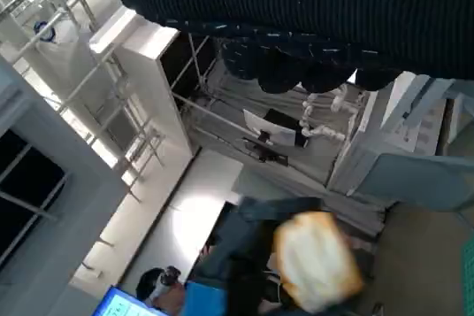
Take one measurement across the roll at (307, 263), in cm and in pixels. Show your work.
Real span ≈ 4.1 cm
Edges: (279, 275), (349, 246)
Span in pixels = sqrt((349 - 279)^2 + (275 - 246)^2) = 76 px
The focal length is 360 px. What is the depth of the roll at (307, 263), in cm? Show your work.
Distance from the camera = focal length * real span / span in pixels = 360 * 4.1 / 76 = 19.4 cm
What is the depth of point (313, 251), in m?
0.189
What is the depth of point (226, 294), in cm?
19.1
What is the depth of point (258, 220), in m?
0.216
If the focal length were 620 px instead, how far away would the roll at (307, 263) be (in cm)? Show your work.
Distance from the camera = focal length * real span / span in pixels = 620 * 4.1 / 76 = 33.4 cm
